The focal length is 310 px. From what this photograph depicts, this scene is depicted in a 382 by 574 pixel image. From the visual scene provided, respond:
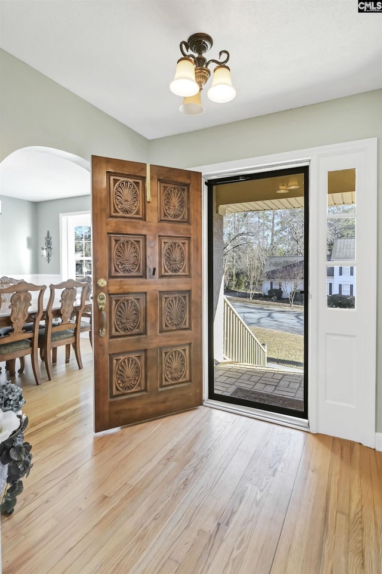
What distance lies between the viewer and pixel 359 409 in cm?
234

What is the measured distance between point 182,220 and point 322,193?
1.15 m

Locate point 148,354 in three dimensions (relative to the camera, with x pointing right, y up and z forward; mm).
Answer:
(-356, -569, 2656)

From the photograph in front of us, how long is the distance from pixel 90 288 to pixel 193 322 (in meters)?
2.12

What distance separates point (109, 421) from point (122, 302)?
94 centimetres

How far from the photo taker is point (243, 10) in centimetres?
158

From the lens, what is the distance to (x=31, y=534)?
1510 mm

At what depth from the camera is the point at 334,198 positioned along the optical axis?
238 centimetres

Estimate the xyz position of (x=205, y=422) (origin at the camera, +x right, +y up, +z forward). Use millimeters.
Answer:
(117, -1130, 2623)

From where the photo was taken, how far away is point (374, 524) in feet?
5.20

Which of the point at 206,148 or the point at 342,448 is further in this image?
the point at 206,148

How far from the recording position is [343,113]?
7.66 ft

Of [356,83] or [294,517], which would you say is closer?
[294,517]

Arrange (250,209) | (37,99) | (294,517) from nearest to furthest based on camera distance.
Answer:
(294,517), (37,99), (250,209)

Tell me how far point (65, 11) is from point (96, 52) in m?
0.30

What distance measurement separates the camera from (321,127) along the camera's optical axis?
2.41 meters

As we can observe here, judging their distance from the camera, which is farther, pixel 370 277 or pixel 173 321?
pixel 173 321

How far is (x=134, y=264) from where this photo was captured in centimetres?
257

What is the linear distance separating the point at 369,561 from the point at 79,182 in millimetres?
5206

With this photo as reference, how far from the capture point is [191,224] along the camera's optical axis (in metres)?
2.81

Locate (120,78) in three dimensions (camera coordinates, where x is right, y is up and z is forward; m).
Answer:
(-0.48, 1.43, 2.15)

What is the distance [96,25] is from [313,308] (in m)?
2.29

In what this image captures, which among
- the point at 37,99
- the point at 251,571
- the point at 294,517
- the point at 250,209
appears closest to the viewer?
the point at 251,571
